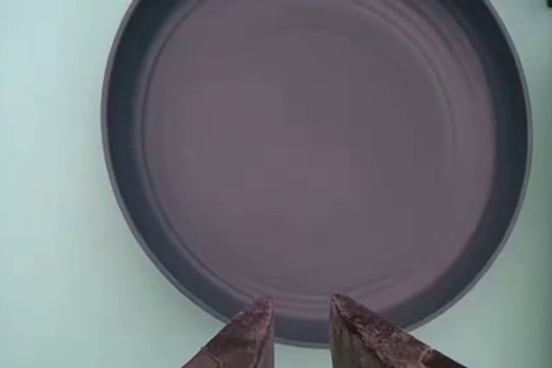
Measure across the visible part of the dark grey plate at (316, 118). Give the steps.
Actual size ≈ 19.7 cm
Edges: (111, 172), (526, 172)
Size in pixels = 526 − 111 = 415 px
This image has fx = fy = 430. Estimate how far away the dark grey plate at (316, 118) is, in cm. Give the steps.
Depth = focal length × actual size ÷ size in pixels = 430 × 19.7 ÷ 415 = 20.4 cm
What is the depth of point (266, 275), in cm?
19.5
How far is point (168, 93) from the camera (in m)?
0.19
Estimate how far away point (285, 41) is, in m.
0.20
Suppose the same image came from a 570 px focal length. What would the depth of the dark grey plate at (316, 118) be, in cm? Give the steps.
Depth = focal length × actual size ÷ size in pixels = 570 × 19.7 ÷ 415 = 27.1 cm
